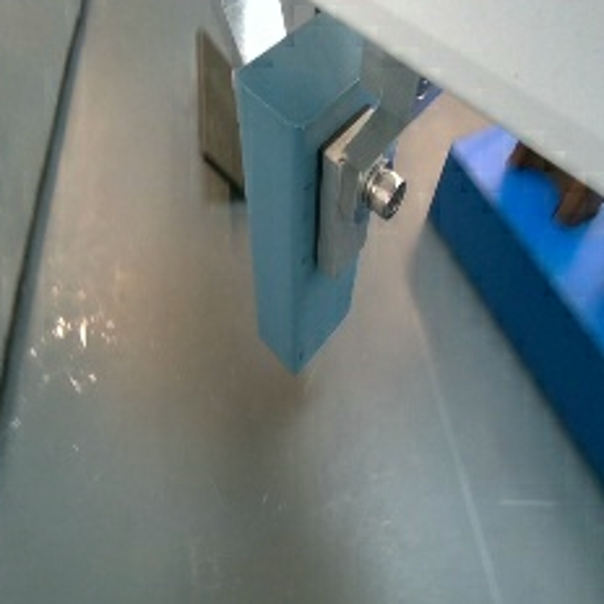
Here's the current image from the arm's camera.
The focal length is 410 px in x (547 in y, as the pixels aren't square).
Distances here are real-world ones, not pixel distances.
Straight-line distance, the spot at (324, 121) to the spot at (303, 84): one centimetre.
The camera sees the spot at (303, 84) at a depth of eleven centimetres.
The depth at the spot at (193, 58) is thirty-eight centimetres.
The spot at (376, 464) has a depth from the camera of twenty-two centimetres.
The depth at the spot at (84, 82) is thirty-five centimetres.
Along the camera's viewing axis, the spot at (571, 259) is twenty-three centimetres out.
